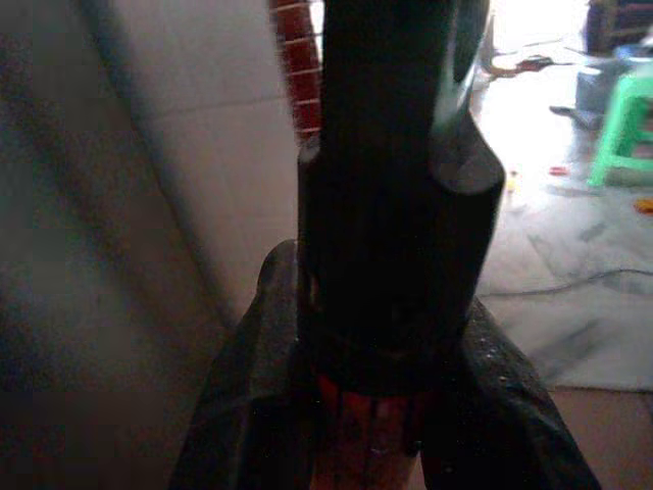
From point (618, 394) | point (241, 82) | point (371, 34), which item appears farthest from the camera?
point (618, 394)

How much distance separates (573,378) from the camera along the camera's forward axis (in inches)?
37.83

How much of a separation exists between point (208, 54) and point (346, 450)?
0.769m

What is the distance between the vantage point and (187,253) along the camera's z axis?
875 millimetres

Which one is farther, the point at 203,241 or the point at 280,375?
the point at 203,241

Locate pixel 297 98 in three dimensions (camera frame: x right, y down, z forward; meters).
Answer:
(-0.053, -0.248, 0.713)

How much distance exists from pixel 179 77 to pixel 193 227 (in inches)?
12.76

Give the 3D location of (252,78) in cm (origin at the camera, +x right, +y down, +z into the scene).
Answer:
(-13.1, -28.6, 71.9)

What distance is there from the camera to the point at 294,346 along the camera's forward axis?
6.4 cm

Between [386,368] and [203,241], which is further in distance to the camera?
[203,241]

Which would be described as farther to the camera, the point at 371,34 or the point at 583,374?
the point at 583,374

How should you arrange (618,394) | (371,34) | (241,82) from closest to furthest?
(371,34) < (241,82) < (618,394)

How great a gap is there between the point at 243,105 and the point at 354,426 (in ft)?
2.490

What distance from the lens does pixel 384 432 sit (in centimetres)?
6.7

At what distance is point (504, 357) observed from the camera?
0.062 m

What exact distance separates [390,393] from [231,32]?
0.743 meters

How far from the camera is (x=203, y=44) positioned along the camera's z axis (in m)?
0.709

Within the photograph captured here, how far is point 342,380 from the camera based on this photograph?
0.062 metres

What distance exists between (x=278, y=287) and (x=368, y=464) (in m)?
0.035

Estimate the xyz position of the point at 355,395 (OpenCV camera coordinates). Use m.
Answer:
(0.004, 0.023, 0.063)

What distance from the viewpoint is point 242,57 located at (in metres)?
0.704

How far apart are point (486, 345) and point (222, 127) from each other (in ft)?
2.620

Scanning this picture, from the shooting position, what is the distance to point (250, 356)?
0.062 m
